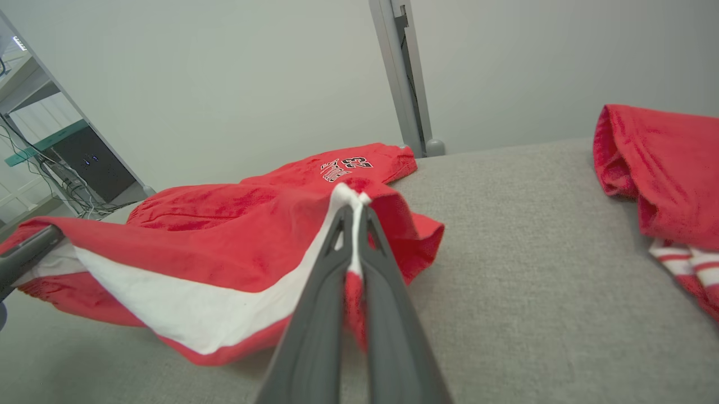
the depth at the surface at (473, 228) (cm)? I'd estimate 20.8 centimetres.
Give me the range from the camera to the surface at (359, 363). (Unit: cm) Approximately 15.1 centimetres.
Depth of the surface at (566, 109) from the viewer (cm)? That's 48.8 centimetres.
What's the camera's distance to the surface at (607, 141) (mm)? Estimated at 217 millimetres.
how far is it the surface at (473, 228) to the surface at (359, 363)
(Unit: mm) My estimate is 124 millimetres.
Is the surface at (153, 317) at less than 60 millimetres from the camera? No
